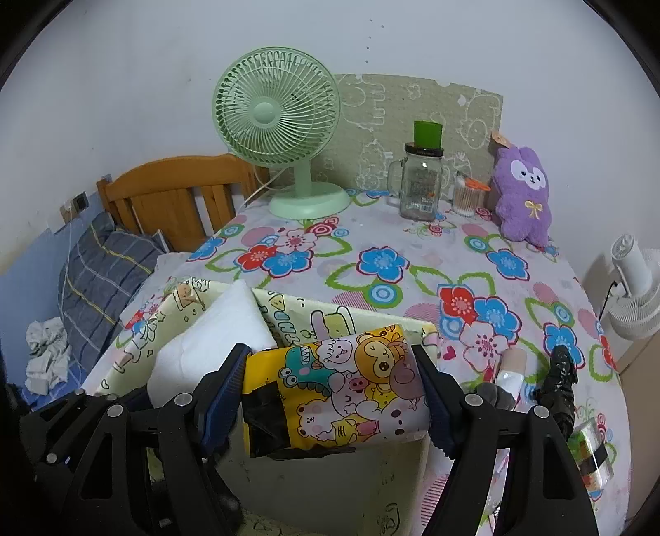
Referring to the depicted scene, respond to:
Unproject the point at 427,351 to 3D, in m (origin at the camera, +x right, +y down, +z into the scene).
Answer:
(0.057, 0.039, 0.133)

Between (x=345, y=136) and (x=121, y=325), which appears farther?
(x=121, y=325)

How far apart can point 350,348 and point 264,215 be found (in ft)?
1.484

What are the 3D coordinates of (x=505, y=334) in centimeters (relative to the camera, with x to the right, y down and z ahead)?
(20.8, 6.1, 24.1)

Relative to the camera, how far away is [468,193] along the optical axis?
43.6cm

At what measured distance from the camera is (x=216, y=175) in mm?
622

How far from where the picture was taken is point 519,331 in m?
0.241

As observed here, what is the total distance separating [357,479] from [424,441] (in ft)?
0.301

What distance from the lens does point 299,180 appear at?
0.486m

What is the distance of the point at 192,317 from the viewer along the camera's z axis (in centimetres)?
19.2

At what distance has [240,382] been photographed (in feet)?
0.314

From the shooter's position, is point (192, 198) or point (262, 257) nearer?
point (262, 257)

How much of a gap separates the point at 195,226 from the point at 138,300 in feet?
1.324

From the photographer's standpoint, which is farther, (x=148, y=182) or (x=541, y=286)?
(x=148, y=182)

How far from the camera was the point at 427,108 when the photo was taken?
41.7 cm

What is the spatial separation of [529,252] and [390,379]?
1.493 ft

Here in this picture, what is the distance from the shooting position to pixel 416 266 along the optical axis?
0.346 m

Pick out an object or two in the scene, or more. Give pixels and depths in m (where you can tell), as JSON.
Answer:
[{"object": "open fabric bin", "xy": [314, 320], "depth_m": 0.165}, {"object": "glass jar", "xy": [421, 190]}, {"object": "cartoon-printed soft pack", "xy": [342, 392], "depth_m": 0.093}, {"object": "purple plush toy", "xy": [522, 194], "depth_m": 0.359}, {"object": "green fan", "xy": [285, 124], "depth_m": 0.324}, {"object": "flowered desk", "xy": [413, 264], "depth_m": 0.350}]
